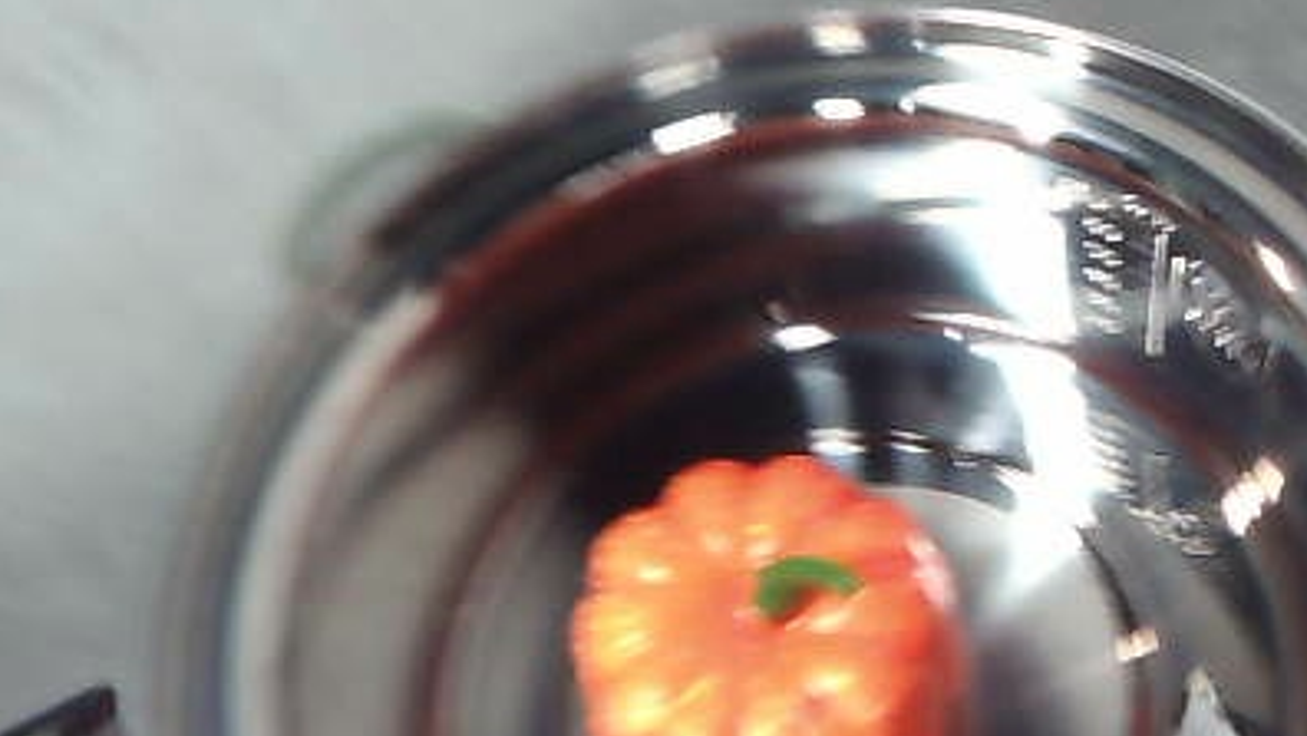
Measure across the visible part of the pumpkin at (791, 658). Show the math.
Physical span ≈ 7.9 cm
Edges: (572, 658), (965, 658)
Span in the image = 965 - 572 = 393 px
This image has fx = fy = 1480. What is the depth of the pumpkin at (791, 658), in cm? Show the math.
Depth = focal length · physical span / span in the image = 1480 · 7.9 / 393 = 29.8 cm
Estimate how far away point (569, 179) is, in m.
0.327
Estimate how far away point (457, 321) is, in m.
0.327
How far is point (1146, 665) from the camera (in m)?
0.344
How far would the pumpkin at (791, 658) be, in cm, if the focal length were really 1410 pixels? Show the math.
Depth = focal length · physical span / span in the image = 1410 · 7.9 / 393 = 28.3 cm
